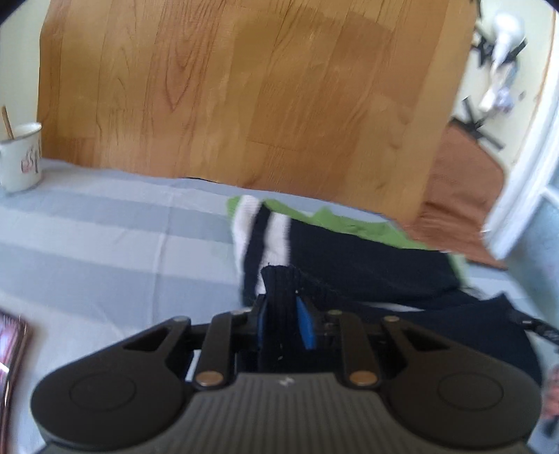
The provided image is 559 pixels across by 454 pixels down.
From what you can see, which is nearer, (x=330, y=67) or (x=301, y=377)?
(x=301, y=377)

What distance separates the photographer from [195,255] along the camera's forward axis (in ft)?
0.846

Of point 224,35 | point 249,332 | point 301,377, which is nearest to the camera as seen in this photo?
point 301,377

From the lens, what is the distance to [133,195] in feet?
1.034

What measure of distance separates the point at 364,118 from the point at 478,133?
326 millimetres

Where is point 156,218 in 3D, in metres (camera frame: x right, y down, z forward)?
(-0.155, -0.027, 0.289)

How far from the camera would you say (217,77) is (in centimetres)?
33.3

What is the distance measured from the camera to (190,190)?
37.2cm

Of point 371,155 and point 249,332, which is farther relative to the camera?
point 371,155

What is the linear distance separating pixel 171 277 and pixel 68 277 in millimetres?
104

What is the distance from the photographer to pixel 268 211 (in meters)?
0.298

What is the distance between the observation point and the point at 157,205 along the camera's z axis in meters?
0.313

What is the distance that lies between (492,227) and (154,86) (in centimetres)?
91.9

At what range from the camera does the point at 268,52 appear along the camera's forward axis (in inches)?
12.62

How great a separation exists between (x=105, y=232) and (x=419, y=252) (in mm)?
404

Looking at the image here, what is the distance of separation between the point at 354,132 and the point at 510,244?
0.596 metres

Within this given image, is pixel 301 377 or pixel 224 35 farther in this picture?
pixel 224 35

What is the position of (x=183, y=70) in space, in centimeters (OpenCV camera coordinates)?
(-15.3, -25.9, 31.4)

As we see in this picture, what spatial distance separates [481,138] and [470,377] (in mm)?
660

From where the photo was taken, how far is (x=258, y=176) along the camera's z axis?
441 millimetres

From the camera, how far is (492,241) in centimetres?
62.1

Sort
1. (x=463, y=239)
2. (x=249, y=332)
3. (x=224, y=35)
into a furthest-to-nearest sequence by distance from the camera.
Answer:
1. (x=463, y=239)
2. (x=224, y=35)
3. (x=249, y=332)

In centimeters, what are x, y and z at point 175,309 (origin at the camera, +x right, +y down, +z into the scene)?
(-9.0, 5.6, 19.8)
